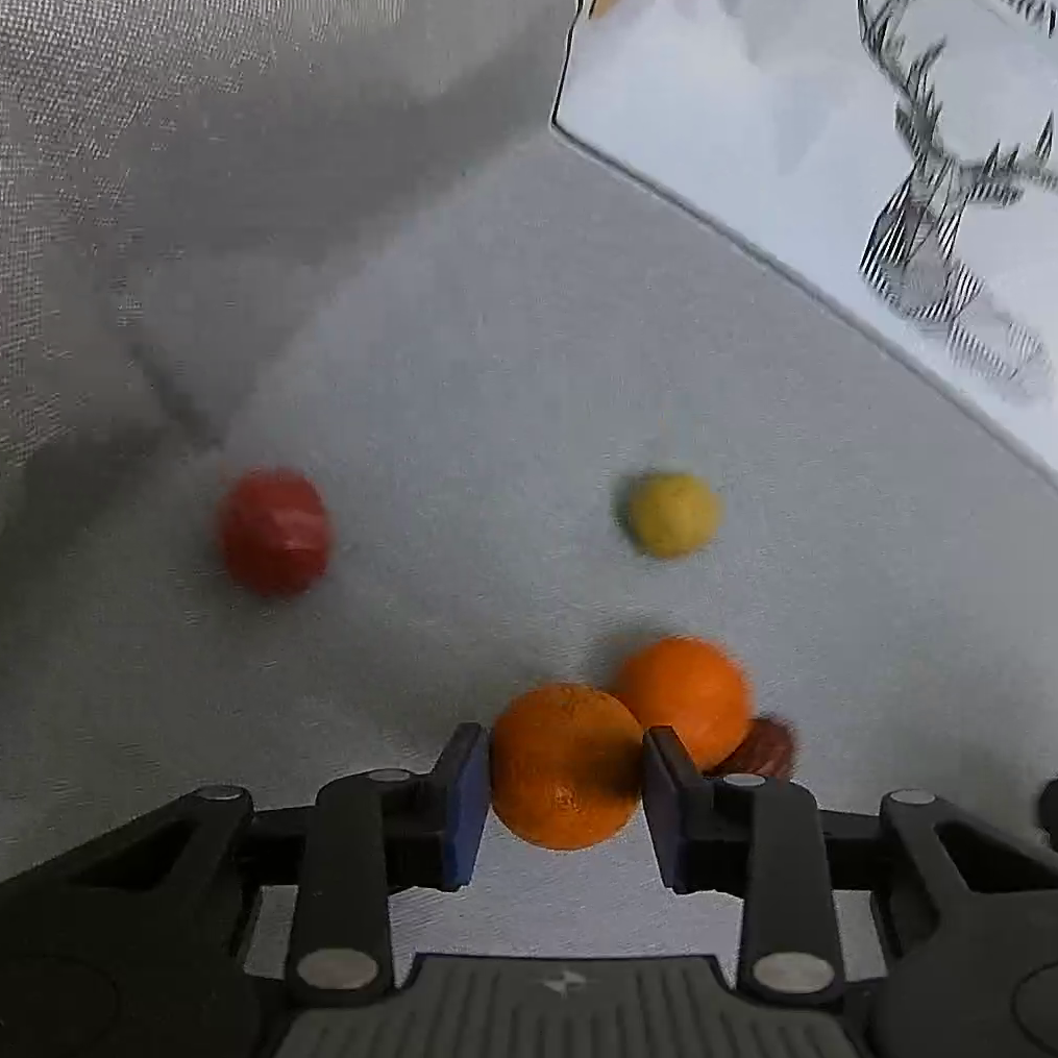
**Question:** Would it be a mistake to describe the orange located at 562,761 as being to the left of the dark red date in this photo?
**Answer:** No.

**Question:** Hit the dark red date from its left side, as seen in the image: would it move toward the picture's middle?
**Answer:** No.

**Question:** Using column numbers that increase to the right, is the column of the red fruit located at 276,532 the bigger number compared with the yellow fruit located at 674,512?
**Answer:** No.

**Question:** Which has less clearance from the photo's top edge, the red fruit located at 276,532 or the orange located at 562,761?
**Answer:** The red fruit.

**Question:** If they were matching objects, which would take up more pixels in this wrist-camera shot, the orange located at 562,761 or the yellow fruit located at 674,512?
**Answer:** The orange.

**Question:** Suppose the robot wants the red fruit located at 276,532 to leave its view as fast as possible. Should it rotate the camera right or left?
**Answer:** Right.

